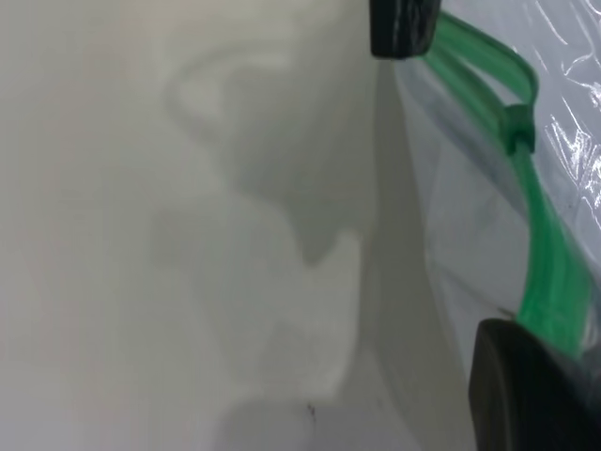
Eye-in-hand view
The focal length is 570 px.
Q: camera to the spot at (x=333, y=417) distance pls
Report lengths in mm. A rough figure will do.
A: Approximately 247 mm
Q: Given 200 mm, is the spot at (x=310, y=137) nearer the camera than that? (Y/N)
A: N
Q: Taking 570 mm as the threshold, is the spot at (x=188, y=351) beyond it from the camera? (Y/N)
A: N
